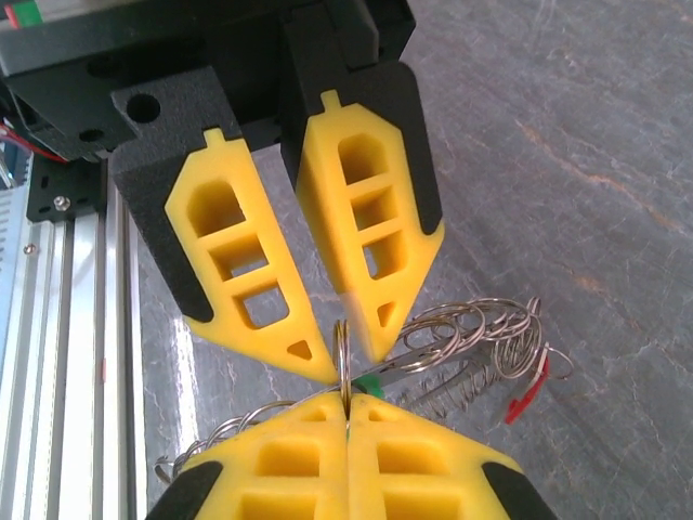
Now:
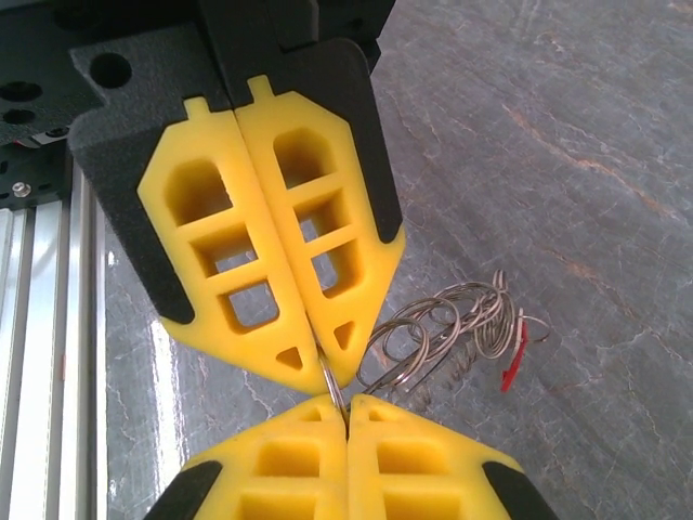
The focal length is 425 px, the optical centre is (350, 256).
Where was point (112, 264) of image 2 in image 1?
[145, 275]
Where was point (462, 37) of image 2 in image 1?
[477, 52]
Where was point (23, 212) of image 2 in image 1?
[63, 224]
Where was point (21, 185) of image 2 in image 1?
[61, 199]
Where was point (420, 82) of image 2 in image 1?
[436, 98]
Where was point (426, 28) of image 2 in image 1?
[441, 44]
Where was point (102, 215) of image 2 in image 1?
[135, 228]
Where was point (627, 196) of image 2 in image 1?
[636, 211]
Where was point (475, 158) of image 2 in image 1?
[489, 173]
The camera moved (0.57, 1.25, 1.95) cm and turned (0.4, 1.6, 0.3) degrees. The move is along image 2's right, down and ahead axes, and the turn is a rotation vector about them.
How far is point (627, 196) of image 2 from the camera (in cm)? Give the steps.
Same point in image 1: (636, 211)
Lens distortion: small
Without the rotation = (636, 211) rotated by (-0.4, -1.6, -0.3) degrees = (619, 213)
Shift in y = 213 - 196 = 17 px
Pixels from centre = 213 - 256 = -43 px
Depth = (focal length · move down - pixels from centre · move ahead) / shift = (425 · 1.25 - (-43) · 1.95) / 17 = (531.25 - (-83.85)) / 17 = 615.1 / 17 = 36.2 cm
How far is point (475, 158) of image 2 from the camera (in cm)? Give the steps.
Same point in image 1: (489, 173)
Lens distortion: small
Without the rotation = (489, 173) rotated by (-0.4, -1.6, -0.3) degrees = (475, 176)
Shift in y = 176 - 158 = 18 px
Pixels from centre = 176 - 256 = -80 px
Depth = (focal length · move down - pixels from centre · move ahead) / shift = (425 · 1.25 - (-80) · 1.95) / 18 = (531.25 - (-156)) / 18 = 687.25 / 18 = 38.2 cm
